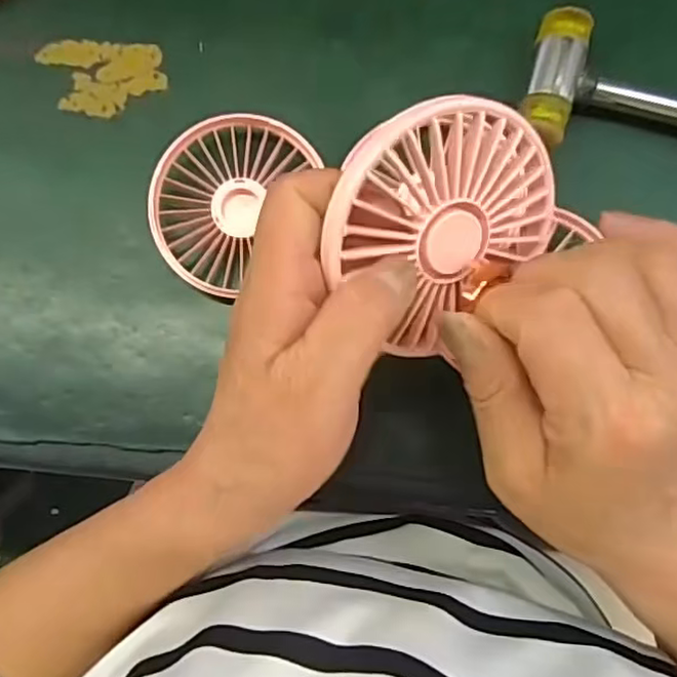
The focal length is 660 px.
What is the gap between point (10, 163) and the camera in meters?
0.343

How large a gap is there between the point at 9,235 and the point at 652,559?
32.5 centimetres

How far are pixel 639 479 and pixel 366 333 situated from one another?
9.2 cm

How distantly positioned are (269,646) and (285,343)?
0.338 ft

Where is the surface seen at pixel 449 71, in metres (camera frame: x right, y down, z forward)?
(0.055, -0.135, 0.355)

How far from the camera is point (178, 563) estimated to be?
0.761ft

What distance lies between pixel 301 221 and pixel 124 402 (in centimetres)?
15.9

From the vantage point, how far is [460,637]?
24.0cm

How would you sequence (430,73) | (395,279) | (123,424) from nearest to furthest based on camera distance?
(395,279), (123,424), (430,73)

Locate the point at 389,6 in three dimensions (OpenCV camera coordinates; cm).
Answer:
(2.4, -17.0, 35.9)

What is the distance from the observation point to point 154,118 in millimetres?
351

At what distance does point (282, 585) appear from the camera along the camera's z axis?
24.7cm

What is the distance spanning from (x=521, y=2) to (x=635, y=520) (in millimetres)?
269

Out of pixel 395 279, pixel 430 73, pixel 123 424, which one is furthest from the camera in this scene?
pixel 430 73

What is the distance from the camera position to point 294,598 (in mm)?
241

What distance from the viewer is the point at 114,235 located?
13.27 inches

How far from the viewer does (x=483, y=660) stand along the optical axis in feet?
0.764

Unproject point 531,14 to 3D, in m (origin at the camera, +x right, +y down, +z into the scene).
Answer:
(0.096, -0.162, 0.359)

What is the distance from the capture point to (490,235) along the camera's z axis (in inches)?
9.47

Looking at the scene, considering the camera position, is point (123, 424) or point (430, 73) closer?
point (123, 424)

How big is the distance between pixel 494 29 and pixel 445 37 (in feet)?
0.082
